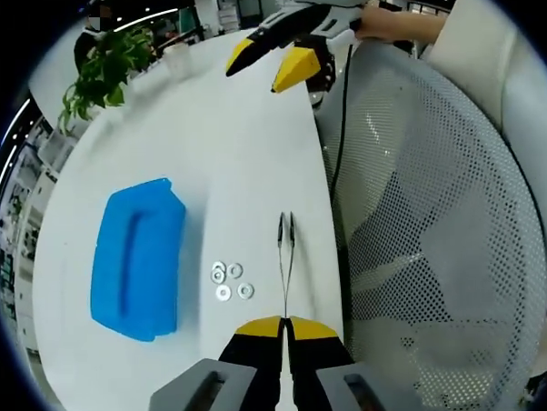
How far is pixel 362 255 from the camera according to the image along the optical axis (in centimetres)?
18.6

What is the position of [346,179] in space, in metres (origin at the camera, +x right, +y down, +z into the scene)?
(0.091, -0.034, 0.227)

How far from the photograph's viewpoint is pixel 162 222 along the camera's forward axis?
0.221m

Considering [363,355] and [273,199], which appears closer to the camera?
[363,355]

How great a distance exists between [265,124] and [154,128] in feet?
0.888

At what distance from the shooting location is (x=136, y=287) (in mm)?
183

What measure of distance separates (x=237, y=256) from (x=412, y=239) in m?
0.171

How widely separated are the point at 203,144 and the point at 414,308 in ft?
1.125

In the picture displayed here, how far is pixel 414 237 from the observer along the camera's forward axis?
5.22 inches

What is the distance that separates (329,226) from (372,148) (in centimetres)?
10.7

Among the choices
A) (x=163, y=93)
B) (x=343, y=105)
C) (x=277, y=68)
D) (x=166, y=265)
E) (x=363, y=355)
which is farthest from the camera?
(x=163, y=93)

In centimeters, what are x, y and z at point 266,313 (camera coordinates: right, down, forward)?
(-0.8, 10.1, 16.1)

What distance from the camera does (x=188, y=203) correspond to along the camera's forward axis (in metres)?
0.234

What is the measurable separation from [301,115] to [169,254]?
27.8cm

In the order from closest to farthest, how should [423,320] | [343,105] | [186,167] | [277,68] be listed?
[423,320] → [343,105] → [186,167] → [277,68]

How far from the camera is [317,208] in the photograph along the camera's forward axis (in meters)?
0.207

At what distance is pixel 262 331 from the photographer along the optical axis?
0.079m

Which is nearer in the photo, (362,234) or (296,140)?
(362,234)

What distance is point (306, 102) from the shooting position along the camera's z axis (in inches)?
12.26

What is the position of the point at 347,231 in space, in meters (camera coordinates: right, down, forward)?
(0.087, 0.030, 0.213)

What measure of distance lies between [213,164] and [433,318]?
0.304 metres

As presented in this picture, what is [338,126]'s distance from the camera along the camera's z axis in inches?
9.68
